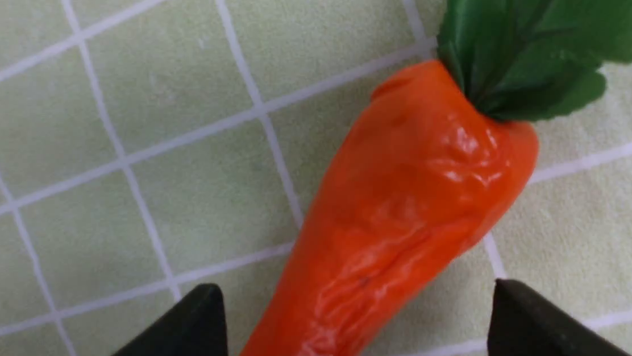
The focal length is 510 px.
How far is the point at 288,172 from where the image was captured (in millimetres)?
143

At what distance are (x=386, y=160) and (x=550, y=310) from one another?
42 millimetres

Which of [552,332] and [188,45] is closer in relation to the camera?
[552,332]

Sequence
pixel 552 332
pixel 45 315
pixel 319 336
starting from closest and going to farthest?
pixel 552 332 < pixel 319 336 < pixel 45 315

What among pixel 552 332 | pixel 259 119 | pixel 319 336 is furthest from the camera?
pixel 259 119

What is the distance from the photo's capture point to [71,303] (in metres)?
0.173

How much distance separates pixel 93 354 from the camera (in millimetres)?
173

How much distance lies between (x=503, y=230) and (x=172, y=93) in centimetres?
9.8

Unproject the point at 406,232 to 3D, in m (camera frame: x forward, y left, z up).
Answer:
(0.102, -0.018, -0.011)

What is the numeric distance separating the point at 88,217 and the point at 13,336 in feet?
0.187

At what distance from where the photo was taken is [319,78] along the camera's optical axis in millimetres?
137

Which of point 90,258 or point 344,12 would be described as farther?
point 90,258

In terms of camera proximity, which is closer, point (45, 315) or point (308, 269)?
point (308, 269)

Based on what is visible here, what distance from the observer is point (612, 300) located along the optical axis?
0.123 meters

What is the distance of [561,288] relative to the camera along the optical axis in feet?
0.414

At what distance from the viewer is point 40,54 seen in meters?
0.161

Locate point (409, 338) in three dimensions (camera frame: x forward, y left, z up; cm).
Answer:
(14.0, -2.6, -4.4)

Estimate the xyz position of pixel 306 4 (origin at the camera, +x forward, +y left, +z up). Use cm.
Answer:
(13.5, 0.2, 4.5)

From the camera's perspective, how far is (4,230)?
17.6cm

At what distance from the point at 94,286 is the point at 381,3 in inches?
4.89

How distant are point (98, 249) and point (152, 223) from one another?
0.073 feet

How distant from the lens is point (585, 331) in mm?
87
